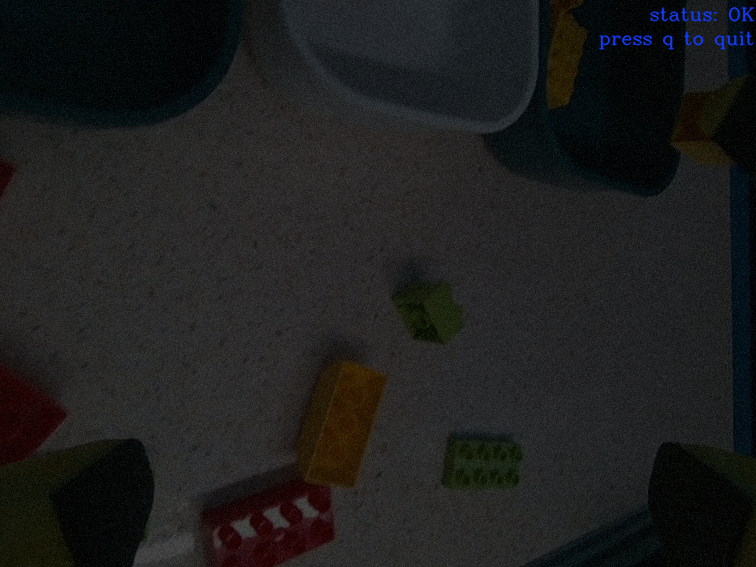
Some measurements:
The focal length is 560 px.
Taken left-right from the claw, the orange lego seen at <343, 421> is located 3 cm left.
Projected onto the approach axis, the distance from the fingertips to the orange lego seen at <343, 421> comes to 16 cm.
